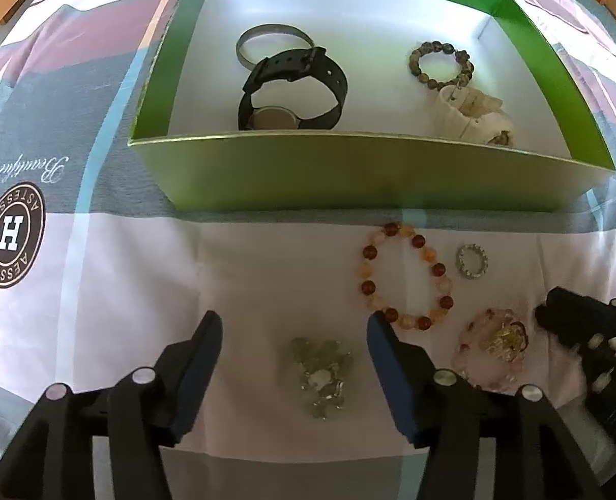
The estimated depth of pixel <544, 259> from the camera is 0.184 metres.
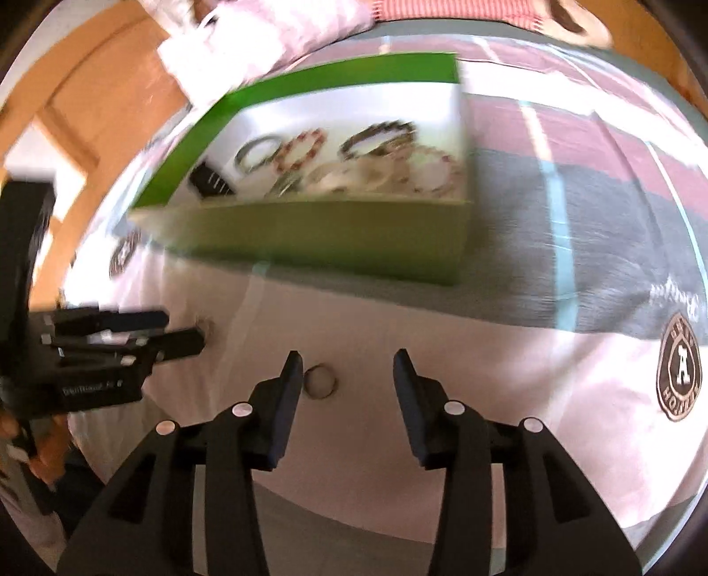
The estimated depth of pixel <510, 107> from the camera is 0.220 metres.
